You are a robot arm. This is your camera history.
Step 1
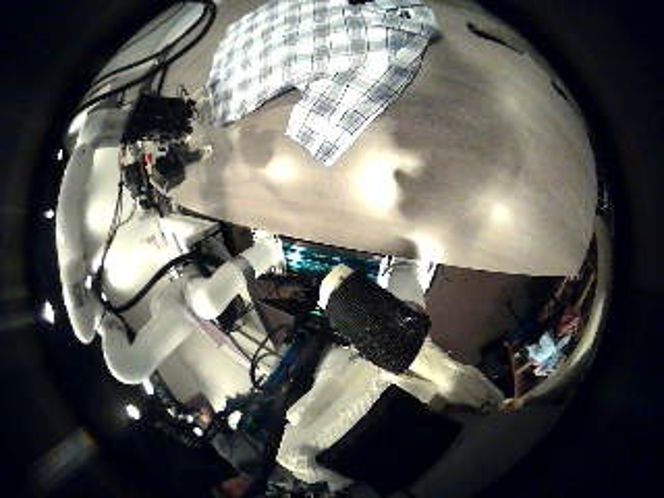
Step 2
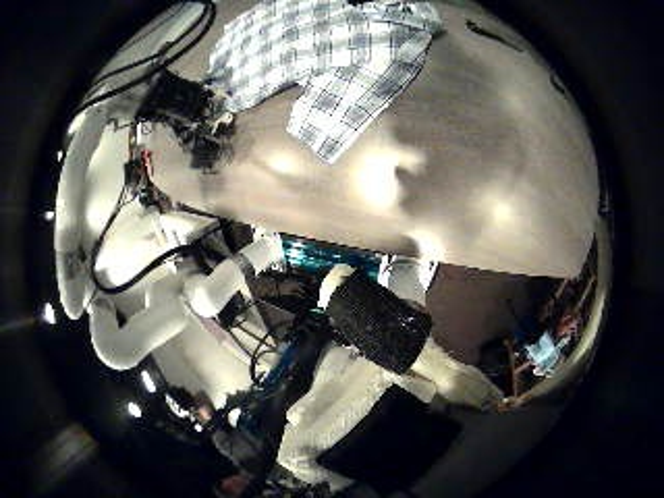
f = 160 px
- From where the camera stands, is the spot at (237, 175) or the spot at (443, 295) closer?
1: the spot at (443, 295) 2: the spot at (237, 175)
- 2
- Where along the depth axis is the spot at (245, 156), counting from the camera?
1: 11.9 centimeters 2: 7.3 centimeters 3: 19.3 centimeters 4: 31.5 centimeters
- 4
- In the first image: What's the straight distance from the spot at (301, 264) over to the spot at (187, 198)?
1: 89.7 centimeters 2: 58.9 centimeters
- 2
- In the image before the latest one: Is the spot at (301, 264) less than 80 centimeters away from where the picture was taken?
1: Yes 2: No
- 1
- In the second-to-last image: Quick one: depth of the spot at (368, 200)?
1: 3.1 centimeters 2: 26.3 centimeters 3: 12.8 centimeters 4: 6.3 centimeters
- 2
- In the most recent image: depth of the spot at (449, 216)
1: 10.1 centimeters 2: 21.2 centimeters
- 2
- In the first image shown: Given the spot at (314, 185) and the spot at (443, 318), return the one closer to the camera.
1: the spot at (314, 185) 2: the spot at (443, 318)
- 1
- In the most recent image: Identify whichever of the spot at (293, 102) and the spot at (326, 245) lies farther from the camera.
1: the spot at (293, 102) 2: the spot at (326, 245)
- 2
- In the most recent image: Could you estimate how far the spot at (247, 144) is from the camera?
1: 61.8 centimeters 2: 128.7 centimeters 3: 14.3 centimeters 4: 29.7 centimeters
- 4
